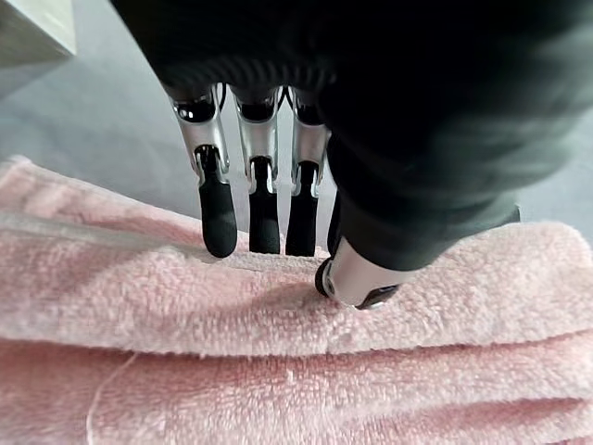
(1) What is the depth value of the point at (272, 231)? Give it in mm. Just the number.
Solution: 146
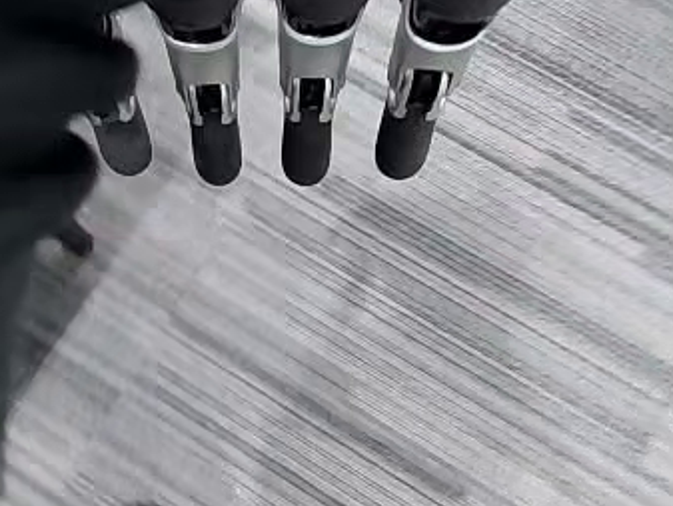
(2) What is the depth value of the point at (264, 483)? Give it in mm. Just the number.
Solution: 580
